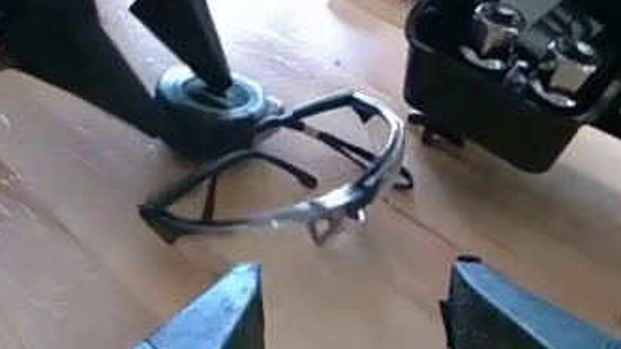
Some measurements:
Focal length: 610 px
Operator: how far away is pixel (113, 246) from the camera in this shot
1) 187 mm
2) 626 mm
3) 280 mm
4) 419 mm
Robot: 3)
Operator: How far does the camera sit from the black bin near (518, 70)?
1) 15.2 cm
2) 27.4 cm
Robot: 2)
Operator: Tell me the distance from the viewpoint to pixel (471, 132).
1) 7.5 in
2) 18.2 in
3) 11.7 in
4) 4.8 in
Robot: 3)
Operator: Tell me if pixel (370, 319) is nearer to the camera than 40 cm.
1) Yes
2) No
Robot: 1)
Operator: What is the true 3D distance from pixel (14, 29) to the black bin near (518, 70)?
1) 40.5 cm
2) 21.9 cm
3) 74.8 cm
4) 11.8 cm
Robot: 2)
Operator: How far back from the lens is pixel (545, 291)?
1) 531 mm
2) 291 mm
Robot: 2)
